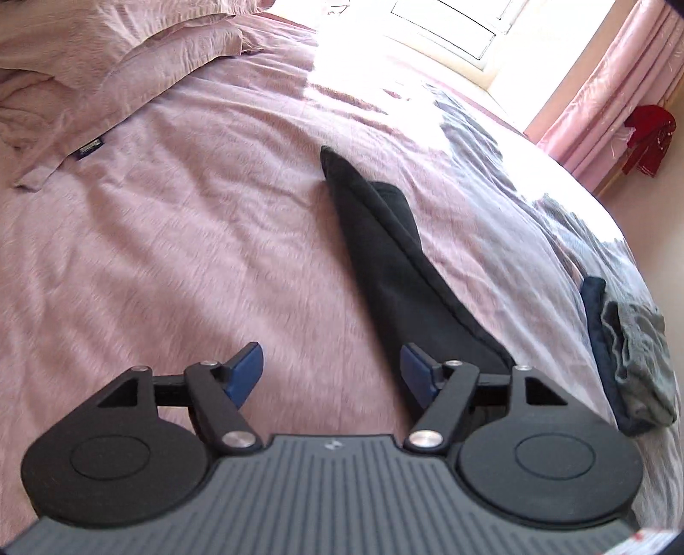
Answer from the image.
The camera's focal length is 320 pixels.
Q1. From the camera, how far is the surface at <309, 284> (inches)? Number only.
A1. 9.3

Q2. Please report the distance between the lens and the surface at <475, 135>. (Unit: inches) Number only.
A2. 23.2

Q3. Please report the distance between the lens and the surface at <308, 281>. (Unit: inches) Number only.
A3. 9.3

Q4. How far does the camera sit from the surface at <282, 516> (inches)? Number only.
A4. 1.6

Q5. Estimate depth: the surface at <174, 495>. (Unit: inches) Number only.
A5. 1.7

